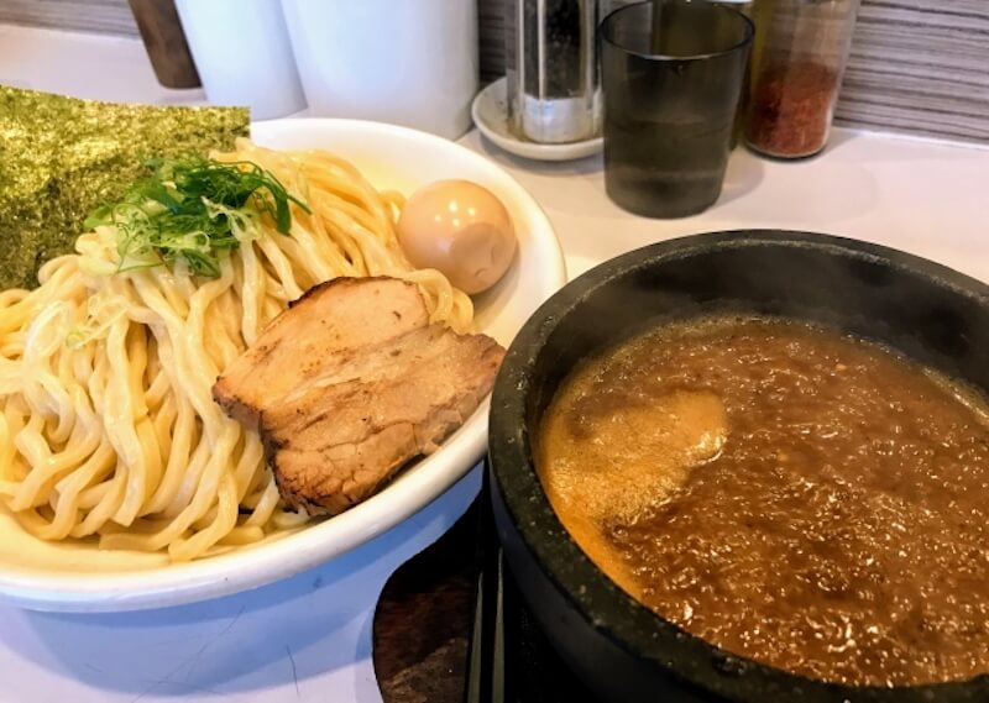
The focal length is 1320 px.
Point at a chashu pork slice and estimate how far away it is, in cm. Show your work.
Pixel: (375, 416)
Endpoints: (276, 478), (496, 342)
Span in pixels = √((496 − 276)² + (478 − 342)²) = 259 px
Real span ≈ 8.8 cm
Depth = focal length × real span / span in pixels = 1320 × 8.8 / 259 = 44.8 cm
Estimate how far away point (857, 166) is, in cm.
62.7
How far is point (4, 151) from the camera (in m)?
0.536
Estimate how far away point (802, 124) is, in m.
0.617
